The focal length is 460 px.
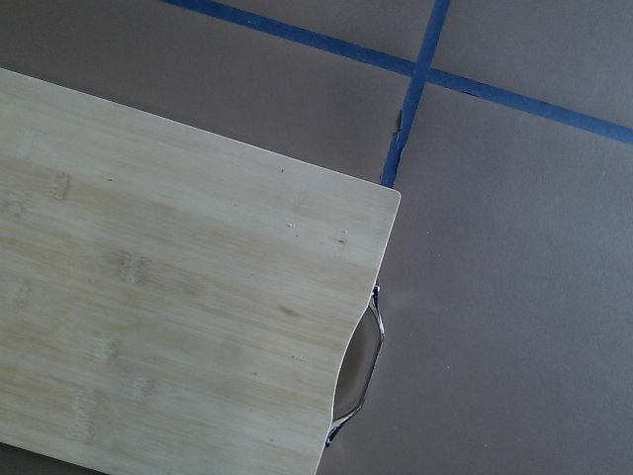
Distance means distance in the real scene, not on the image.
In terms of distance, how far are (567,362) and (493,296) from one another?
7.2 cm

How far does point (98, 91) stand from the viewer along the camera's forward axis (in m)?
0.32

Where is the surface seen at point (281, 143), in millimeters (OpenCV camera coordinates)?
(-25, -64, 320)

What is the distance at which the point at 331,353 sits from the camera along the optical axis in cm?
31.2

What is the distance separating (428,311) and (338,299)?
6.6cm

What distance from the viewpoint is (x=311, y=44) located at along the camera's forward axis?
1.049 ft

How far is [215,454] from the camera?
1.026 ft

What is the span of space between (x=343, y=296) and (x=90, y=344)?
0.17 m

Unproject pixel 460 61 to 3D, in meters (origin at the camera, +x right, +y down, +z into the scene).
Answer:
(0.100, -0.122, 0.321)

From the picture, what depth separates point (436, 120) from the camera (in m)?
0.32

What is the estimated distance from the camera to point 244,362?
311 millimetres

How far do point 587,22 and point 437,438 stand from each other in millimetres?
314

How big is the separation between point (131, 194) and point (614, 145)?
339 mm

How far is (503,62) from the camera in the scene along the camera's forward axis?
32.1 centimetres

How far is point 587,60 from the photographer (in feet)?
1.06

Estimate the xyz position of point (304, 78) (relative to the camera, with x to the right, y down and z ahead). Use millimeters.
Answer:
(-9, -110, 320)

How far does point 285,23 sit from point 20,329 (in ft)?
0.92

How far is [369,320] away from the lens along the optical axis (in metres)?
0.32
